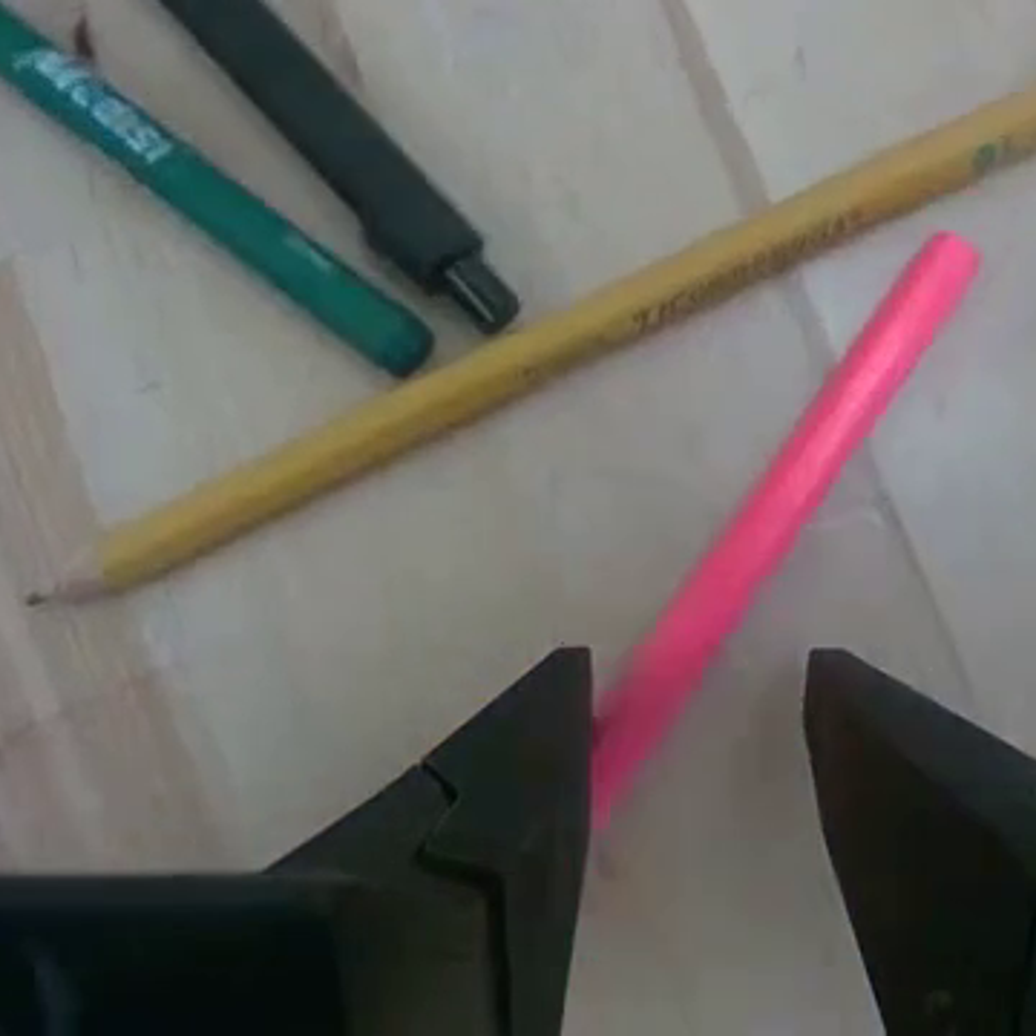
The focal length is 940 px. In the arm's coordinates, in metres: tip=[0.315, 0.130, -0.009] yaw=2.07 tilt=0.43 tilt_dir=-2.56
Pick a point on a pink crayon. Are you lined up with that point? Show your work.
Pink crayon: pixel (798, 519)
Going straight down, the gripper lands at: (701, 680)
Offset right in the picture ≈ 0.011 m
Offset up in the picture ≈ 0.019 m
Picture right, in the arm's axes = (cos(yaw), sin(yaw)) = (cos(2.07), sin(2.07)) = (-0.479, 0.878)
Picture up, in the arm's axes = (-sin(yaw), cos(yaw)) = (-0.878, -0.479)
Move = offset right × picture right + offset up × picture up = 0.011 × (-0.479, 0.878) + 0.019 × (-0.878, -0.479) = (-0.022, 0.001) m
Goal = tip + move = (0.315, 0.130) + (-0.022, 0.001) = (0.293, 0.131) m
Length of the move = √((-0.022)² + 0.001²) = 0.022 m
Lined up (within 0.02 m)? 0.022 ≥ 0.02, so no
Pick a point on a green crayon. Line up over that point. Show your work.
Green crayon: pixel (165, 176)
Going straight down, the gripper lands at: (701, 680)
Offset right in the picture ≈ -0.068 m
Offset up in the picture ≈ 0.062 m
Picture right, in the arm's axes = (cos(yaw), sin(yaw)) = (cos(2.07), sin(2.07)) = (-0.479, 0.878)
Picture up, in the arm's axes = (-sin(yaw), cos(yaw)) = (-0.878, -0.479)
Move = offset right × picture right + offset up × picture up = -0.068 × (-0.479, 0.878) + 0.062 × (-0.878, -0.479) = (-0.022, -0.089) m
Goal = tip + move = (0.315, 0.130) + (-0.022, -0.089) = (0.293, 0.041) m
Length of the move = √((-0.022)² + (-0.089)²) = 0.092 m
Lined up before the move (within 0.02 m)? 0.092 ≥ 0.02, so no
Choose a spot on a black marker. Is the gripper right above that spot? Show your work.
Black marker: pixel (335, 159)
Going straight down, the gripper lands at: (701, 680)
Offset right in the picture ≈ -0.046 m
Offset up in the picture ≈ 0.064 m
Picture right, in the arm's axes = (cos(yaw), sin(yaw)) = (cos(2.07), sin(2.07)) = (-0.479, 0.878)
Picture up, in the arm's axes = (-sin(yaw), cos(yaw)) = (-0.878, -0.479)
Move = offset right × picture right + offset up × picture up = -0.046 × (-0.479, 0.878) + 0.064 × (-0.878, -0.479) = (-0.034, -0.071) m
Goal = tip + move = (0.315, 0.130) + (-0.034, -0.071) = (0.281, 0.059) m
Length of the move = √((-0.034)² + (-0.071)²) = 0.079 m
Lined up (within 0.02 m)? 0.079 ≥ 0.02, so no
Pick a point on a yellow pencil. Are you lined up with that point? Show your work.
Yellow pencil: pixel (640, 303)
Going straight down, the gripper lands at: (701, 680)
Offset right in the picture ≈ -0.008 m
Offset up in the picture ≈ 0.045 m
Picture right, in the arm's axes = (cos(yaw), sin(yaw)) = (cos(2.07), sin(2.07)) = (-0.479, 0.878)
Picture up, in the arm's axes = (-sin(yaw), cos(yaw)) = (-0.878, -0.479)
Move = offset right × picture right + offset up × picture up = -0.008 × (-0.479, 0.878) + 0.045 × (-0.878, -0.479) = (-0.036, -0.029) m
Goal = tip + move = (0.315, 0.130) + (-0.036, -0.029) = (0.279, 0.101) m
Length of the move = √((-0.036)² + (-0.029)²) = 0.046 m
Lined up (within 0.02 m)? 0.046 ≥ 0.02, so no
